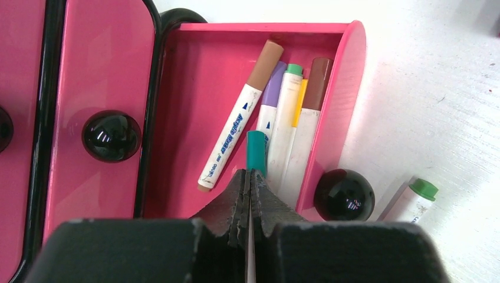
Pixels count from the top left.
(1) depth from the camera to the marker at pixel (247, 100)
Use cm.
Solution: 15.8cm
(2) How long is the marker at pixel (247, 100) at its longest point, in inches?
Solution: 4.2in
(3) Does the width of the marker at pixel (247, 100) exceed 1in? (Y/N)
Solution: N
